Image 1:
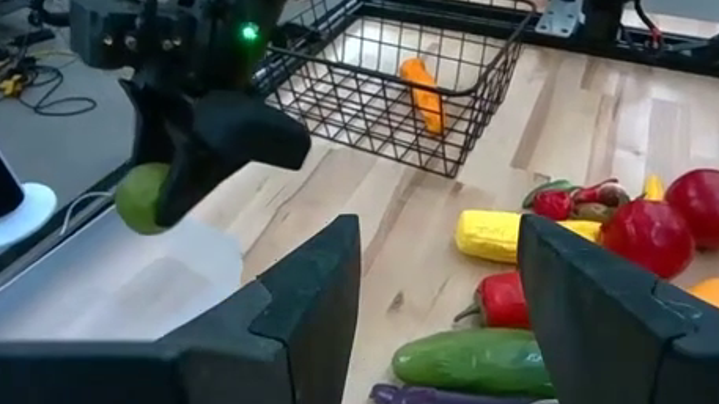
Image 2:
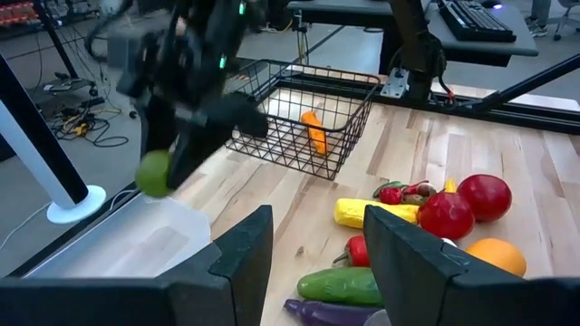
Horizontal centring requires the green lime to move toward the right.
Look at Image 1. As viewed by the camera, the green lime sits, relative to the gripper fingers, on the left.
